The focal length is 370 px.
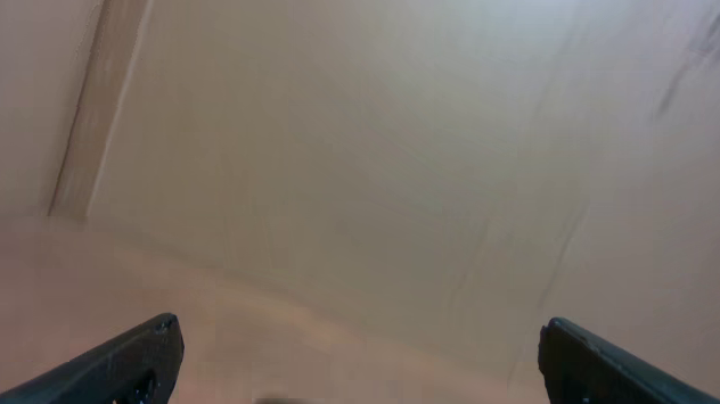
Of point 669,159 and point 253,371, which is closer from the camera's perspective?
point 253,371

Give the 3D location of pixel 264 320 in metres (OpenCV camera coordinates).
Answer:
(-0.150, 0.187, 0.583)

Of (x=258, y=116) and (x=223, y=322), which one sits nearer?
(x=223, y=322)

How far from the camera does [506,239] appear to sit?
0.626m

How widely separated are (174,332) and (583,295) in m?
0.704

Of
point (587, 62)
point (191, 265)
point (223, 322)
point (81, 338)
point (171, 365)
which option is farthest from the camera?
point (191, 265)

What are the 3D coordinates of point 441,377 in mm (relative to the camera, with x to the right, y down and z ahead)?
(133, 286, 597)

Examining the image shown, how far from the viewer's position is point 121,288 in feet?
1.746

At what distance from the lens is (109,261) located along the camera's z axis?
0.590 metres

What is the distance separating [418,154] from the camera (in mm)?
617

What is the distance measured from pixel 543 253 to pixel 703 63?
1.279 ft

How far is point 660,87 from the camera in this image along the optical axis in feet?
1.928

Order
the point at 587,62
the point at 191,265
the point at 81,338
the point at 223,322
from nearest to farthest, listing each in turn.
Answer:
the point at 81,338 < the point at 223,322 < the point at 587,62 < the point at 191,265

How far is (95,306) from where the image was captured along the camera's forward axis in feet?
1.547

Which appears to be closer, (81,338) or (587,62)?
(81,338)

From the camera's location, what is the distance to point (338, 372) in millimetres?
516

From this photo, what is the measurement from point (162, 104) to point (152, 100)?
1.9 centimetres

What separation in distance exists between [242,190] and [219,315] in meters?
0.209

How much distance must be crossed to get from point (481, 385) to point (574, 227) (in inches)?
12.23

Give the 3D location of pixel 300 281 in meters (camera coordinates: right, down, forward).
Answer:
(-0.105, 0.140, 0.652)

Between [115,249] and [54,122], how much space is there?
23.8 centimetres

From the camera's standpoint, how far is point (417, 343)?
65.4cm

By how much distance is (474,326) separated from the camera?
2.120 feet
